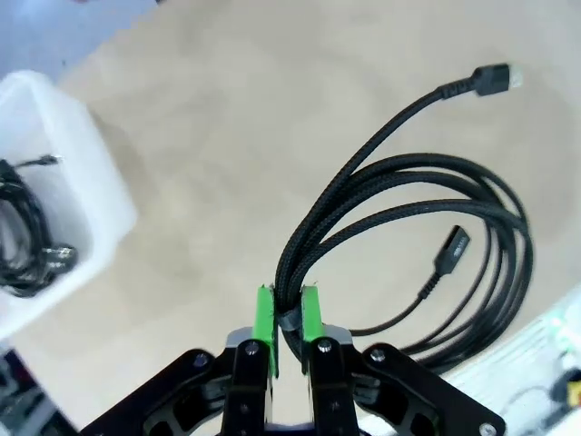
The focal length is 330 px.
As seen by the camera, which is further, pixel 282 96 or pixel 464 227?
pixel 464 227

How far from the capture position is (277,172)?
34.0cm

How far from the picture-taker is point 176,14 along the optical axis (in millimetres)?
301

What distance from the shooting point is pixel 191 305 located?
14.65 inches

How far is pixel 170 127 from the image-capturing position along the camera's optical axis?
0.329 metres

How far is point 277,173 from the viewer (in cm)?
34.0

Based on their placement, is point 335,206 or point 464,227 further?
point 464,227

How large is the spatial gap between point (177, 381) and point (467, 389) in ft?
2.342

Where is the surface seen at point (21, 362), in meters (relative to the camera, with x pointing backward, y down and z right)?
(-0.403, 0.245, -0.476)

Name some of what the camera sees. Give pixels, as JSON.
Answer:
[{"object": "coiled black braided cable", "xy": [427, 208]}]

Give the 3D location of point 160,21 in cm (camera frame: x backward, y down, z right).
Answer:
(-30.2, -22.9, -14.6)

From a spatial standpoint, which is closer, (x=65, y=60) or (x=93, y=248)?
(x=93, y=248)

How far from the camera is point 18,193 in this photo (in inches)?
11.46

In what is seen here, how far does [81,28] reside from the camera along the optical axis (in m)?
1.072

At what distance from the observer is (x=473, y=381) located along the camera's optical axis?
1.874 feet

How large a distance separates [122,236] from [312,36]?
31.1cm

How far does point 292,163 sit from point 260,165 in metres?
0.033

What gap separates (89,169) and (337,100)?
0.254 metres
